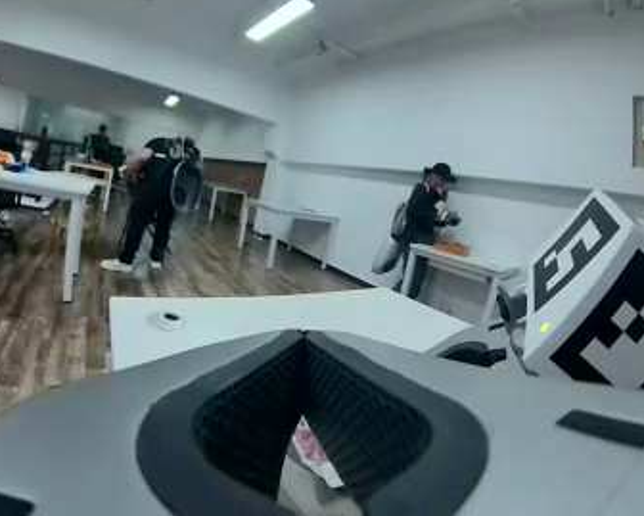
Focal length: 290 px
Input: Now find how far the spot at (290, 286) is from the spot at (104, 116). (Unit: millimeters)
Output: Approximately 4693 millimeters
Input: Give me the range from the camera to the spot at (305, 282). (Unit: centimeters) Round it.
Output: Approximately 331 centimeters
